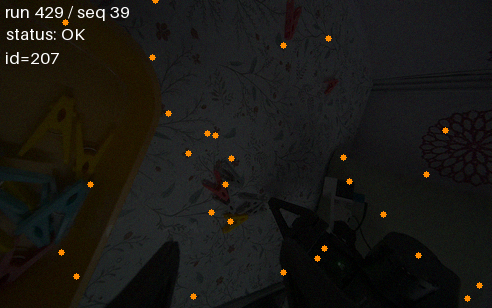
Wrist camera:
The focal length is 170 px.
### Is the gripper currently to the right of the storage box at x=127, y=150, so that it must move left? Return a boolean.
true

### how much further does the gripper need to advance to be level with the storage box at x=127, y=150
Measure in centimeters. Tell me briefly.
Estimated 7.8 cm.

